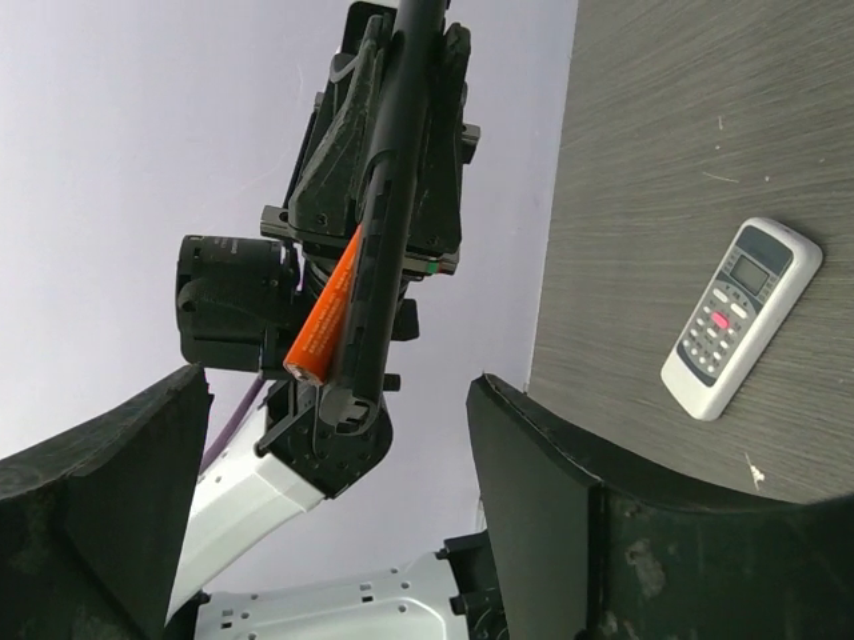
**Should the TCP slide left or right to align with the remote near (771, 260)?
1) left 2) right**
2

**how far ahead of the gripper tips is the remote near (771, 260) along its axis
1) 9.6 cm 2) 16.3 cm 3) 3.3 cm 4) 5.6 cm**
2

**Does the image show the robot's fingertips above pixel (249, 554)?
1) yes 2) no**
1

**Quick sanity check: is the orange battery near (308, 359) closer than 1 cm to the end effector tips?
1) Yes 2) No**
2

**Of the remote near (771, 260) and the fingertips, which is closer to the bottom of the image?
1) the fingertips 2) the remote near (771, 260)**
1

